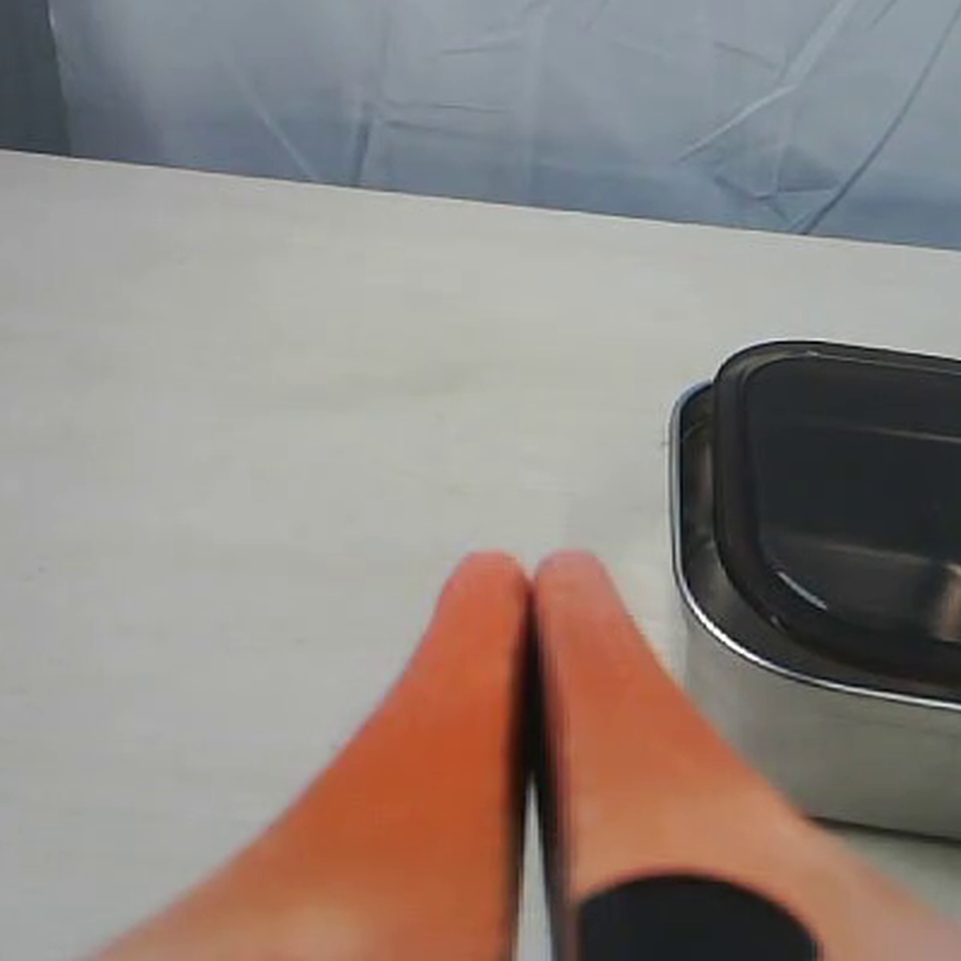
Prompt: Is the lunch box at (878,731) leftwards compared to the claw? Return a boolean.
Response: false

Prompt: Tell me the along-axis distance from the gripper's tips to the lunch box at (878,731). (in centimetres) No need to be exact. Just the number.
Response: 15

Prompt: As viewed from the wrist camera, by how much is the lunch box at (878,731) above or below the gripper's line? (in centimetres) No need to be exact. Just the number. Positive means up.
Response: -13

